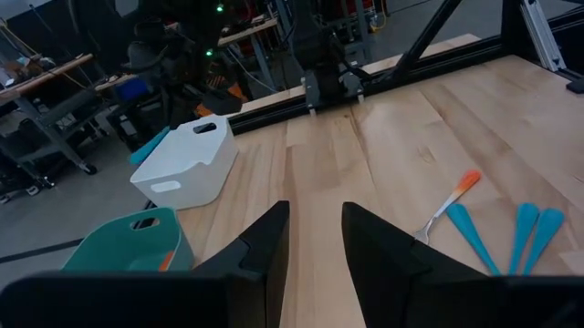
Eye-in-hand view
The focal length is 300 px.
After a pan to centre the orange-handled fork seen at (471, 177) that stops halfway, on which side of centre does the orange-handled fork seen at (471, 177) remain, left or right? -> right
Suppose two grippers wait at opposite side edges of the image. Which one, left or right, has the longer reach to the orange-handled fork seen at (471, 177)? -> left
